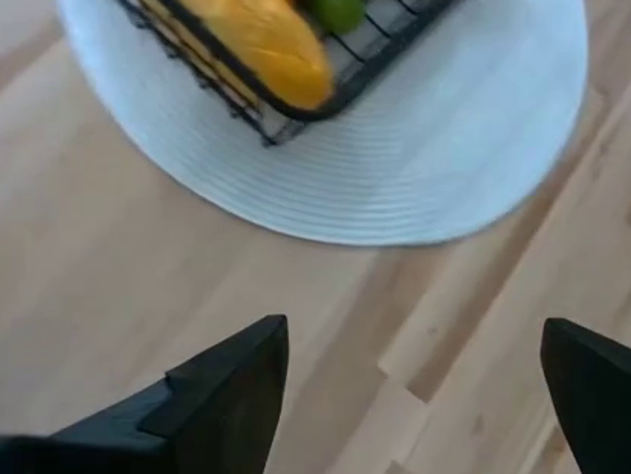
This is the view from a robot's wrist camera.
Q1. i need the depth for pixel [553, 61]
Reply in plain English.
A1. Measured from the camera, pixel [553, 61] is 36.4 cm away.

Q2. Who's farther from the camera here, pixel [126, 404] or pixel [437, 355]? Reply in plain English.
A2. Checking pixel [126, 404] against pixel [437, 355], the farther from the camera turns out to be pixel [437, 355].

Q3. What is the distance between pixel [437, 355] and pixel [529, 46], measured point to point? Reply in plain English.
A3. The Euclidean distance from pixel [437, 355] to pixel [529, 46] measures 24.2 cm.

